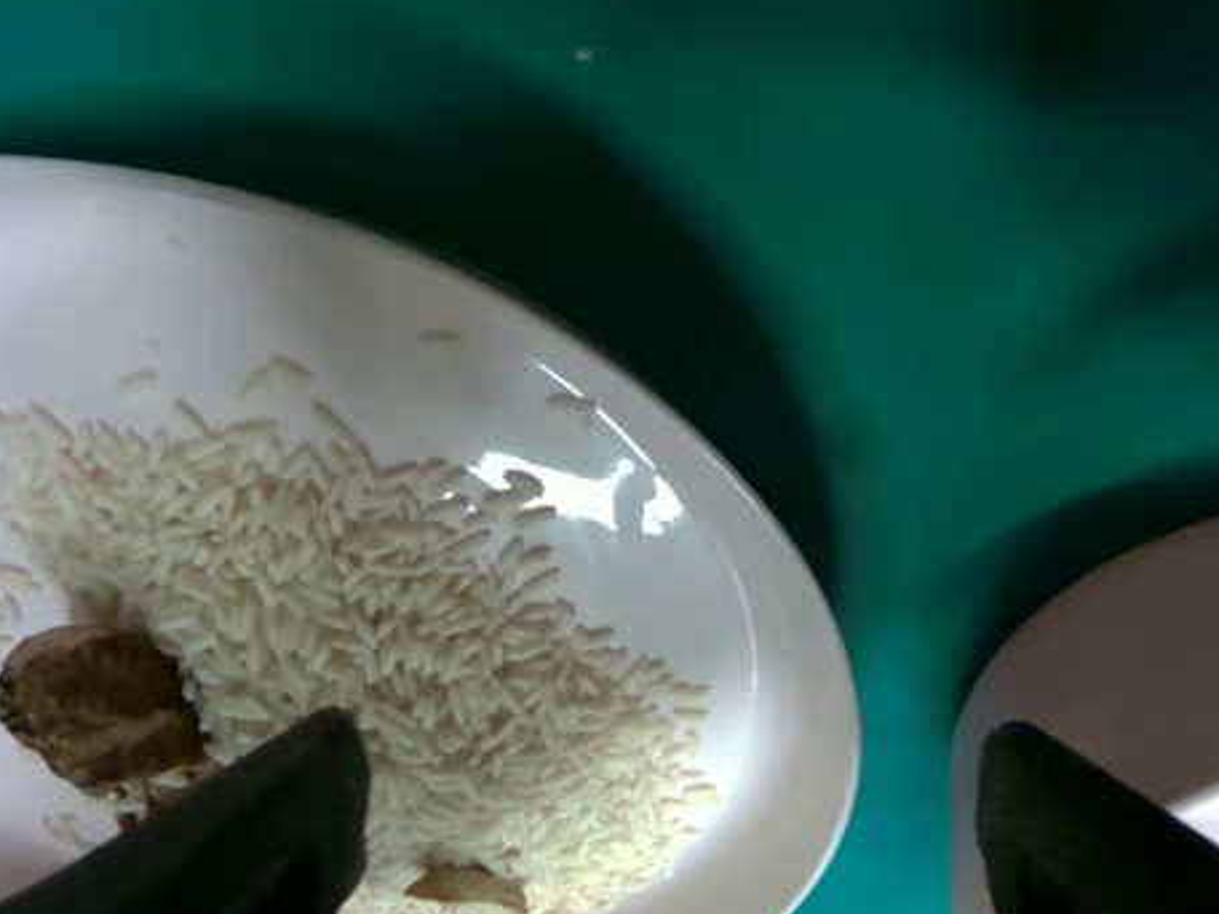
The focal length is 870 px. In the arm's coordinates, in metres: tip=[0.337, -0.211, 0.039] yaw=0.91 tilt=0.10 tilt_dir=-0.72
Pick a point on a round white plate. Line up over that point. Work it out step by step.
Round white plate: pixel (113, 271)
Going straight down, the gripper lands at: (672, 556)
Gap right in the picture: about -0.068 m
Gap up in the picture: about 0.042 m
Picture right, in the arm's axes = (cos(yaw), sin(yaw)) = (cos(0.91), sin(0.91)) = (0.614, 0.790)
Picture up, in the arm's axes = (-sin(yaw), cos(yaw)) = (-0.790, 0.614)
Move = gap right * picture right + gap up * picture up = -0.068 * (0.614, 0.790) + 0.042 * (-0.790, 0.614) = (-0.075, -0.028) m
New position = tip + move = (0.337, -0.211) + (-0.075, -0.028) = (0.262, -0.239) m
Length of the move = sqrt((-0.075)^2 + (-0.028)^2) = 0.080 m
Lined up before moving (within 0.02 m)? 0.080 >= 0.02, so no
